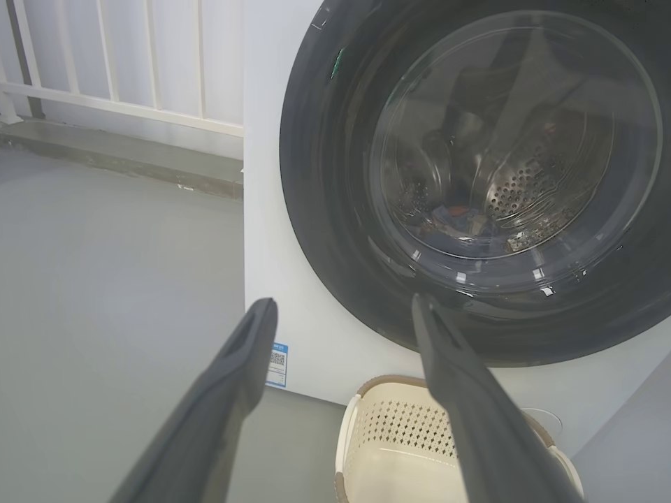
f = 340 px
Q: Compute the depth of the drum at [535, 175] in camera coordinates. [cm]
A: 37.6 cm
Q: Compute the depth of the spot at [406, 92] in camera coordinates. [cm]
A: 36.7 cm
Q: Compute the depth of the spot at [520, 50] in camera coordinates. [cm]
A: 32.2 cm
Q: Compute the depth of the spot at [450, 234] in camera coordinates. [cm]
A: 42.7 cm
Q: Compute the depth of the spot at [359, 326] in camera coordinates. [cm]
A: 50.4 cm
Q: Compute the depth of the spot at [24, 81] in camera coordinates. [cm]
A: 136.8 cm
